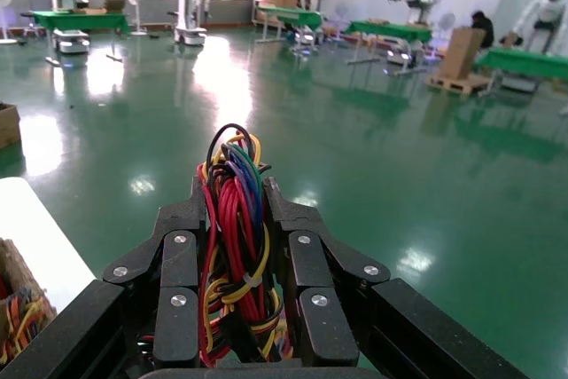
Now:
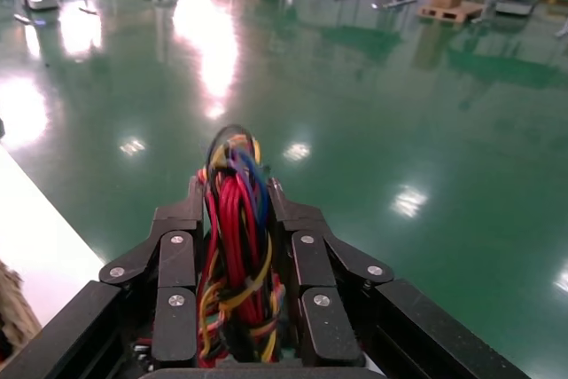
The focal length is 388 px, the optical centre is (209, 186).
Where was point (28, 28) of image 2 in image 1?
[57, 70]
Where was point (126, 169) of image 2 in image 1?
[138, 212]
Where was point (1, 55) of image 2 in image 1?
[28, 93]
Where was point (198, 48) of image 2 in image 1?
[215, 101]
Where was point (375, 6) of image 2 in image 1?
[386, 72]
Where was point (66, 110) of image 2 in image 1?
[86, 150]
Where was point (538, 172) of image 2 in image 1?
[541, 245]
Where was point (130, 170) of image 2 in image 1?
[142, 213]
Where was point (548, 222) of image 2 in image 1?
[551, 297]
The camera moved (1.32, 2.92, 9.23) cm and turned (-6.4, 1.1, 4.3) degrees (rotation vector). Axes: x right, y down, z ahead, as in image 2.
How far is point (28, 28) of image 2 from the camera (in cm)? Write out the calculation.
Same point in image 1: (57, 70)
Lens distortion: small
With the camera's turn undone = (57, 70) rotated by (6.4, -1.1, -4.3) degrees = (32, 33)
Disparity in y = 33 - 28 = 5 px, too small to triangulate
Depth ~ 461.4 cm
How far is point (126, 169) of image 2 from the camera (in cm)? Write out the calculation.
Same point in image 1: (138, 212)
Lens distortion: small
With the camera's turn undone = (138, 212) rotated by (6.4, -1.1, -4.3) degrees = (131, 174)
Disparity in x = 131 - 126 = 5 px, too small to triangulate
Depth ~ 231.4 cm
